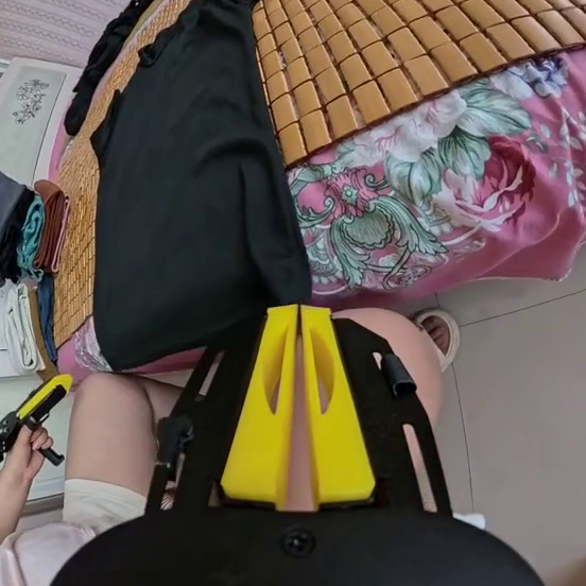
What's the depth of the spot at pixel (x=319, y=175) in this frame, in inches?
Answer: The depth is 8.5 inches.
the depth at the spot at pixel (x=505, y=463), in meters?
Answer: Close to 0.495 meters.
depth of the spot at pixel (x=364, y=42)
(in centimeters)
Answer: That's 19.2 centimeters.
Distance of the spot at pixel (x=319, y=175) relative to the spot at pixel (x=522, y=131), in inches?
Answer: approx 5.7 inches
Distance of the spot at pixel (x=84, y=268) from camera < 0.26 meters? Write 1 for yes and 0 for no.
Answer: 0
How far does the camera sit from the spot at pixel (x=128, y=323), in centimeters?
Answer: Somewhere near 38.2 centimeters.
